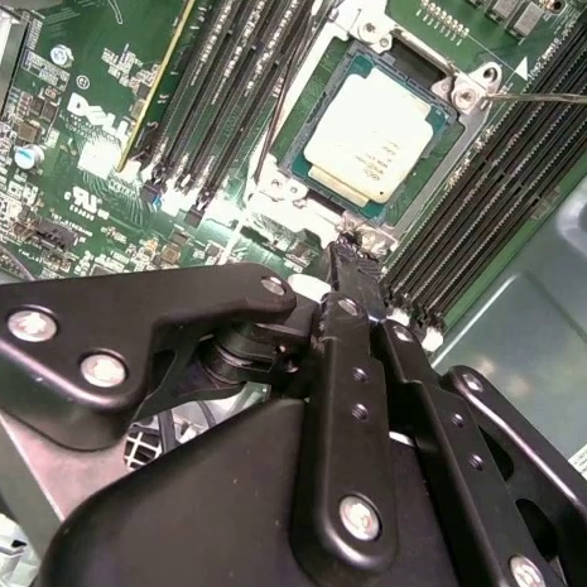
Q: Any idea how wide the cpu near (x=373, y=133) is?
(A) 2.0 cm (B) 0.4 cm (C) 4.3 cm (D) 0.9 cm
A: (C) 4.3 cm
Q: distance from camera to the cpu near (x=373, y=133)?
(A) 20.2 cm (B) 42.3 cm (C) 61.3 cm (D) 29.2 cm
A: (A) 20.2 cm
